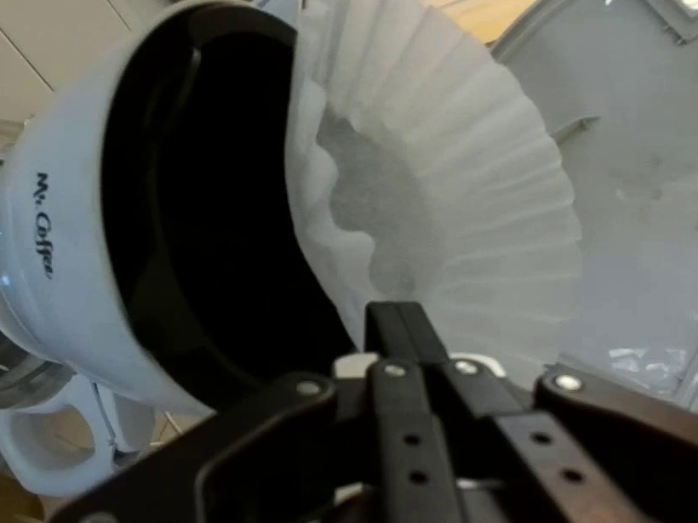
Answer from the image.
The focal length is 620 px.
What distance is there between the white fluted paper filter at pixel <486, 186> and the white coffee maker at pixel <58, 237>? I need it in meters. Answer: 0.134 meters
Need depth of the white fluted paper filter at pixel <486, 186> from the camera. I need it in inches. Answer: 8.2 inches
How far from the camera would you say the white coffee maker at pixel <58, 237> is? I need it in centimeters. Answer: 17.3 centimeters
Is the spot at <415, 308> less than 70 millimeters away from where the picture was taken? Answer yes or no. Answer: no
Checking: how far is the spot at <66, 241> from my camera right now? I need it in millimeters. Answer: 170 millimeters
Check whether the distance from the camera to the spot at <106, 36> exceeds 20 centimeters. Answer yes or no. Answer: yes
